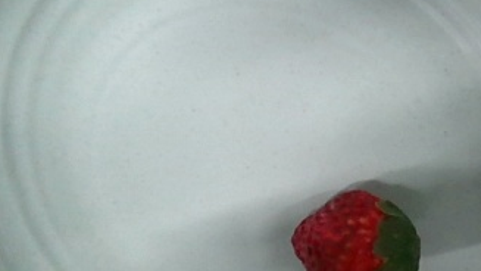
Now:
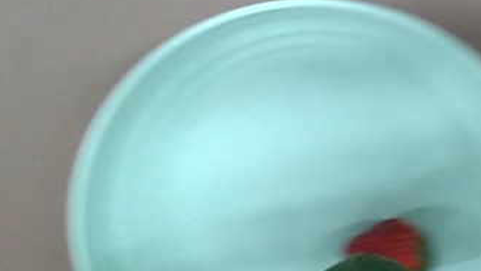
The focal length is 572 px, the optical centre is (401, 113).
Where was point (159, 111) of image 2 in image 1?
[6, 64]
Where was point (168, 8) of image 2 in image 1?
out of view
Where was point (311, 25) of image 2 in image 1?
out of view
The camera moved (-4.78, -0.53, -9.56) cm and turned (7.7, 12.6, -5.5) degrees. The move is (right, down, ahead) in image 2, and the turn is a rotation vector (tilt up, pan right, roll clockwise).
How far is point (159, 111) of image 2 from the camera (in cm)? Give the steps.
In image 1: (6, 64)
Lens distortion: too large to triangulate
Depth ≈ 23.1 cm
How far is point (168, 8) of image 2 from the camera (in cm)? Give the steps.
In image 1: out of view, so can't triangulate
Depth ≈ 23.3 cm
